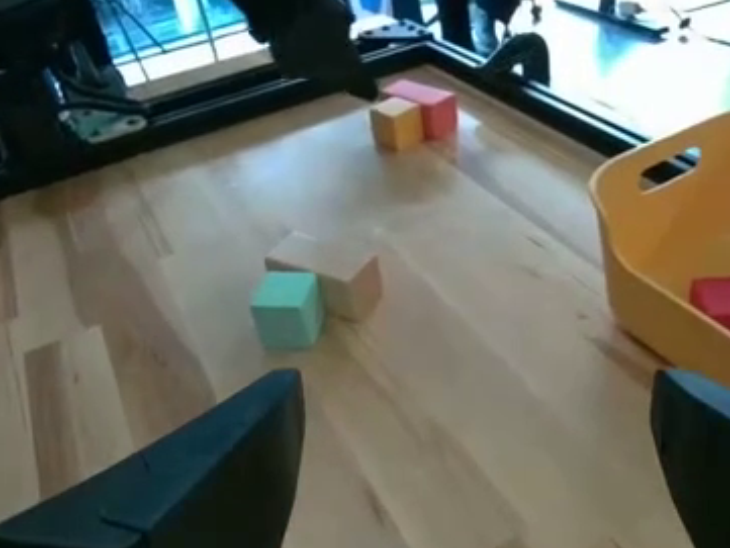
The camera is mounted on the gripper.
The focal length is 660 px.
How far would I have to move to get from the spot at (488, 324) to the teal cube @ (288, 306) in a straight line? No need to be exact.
~11 centimetres
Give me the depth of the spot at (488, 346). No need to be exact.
~34 centimetres
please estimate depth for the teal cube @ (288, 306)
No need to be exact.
~35 centimetres
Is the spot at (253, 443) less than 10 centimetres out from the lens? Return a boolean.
True
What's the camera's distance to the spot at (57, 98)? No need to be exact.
~56 centimetres
